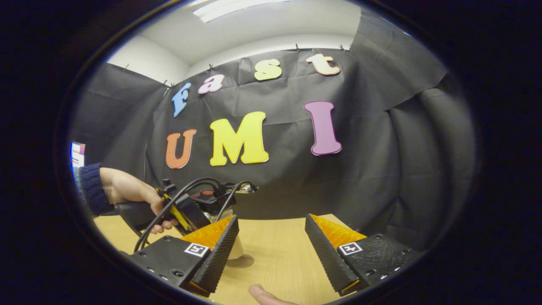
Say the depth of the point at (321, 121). around 60.2 cm
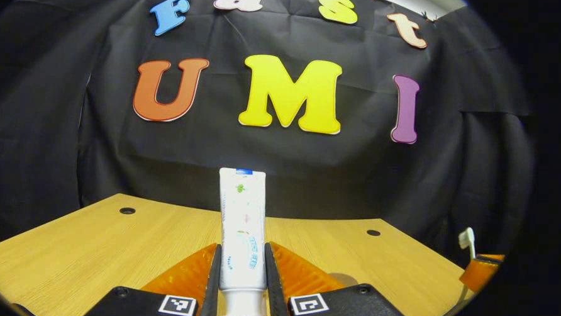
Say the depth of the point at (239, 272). around 9.8 cm
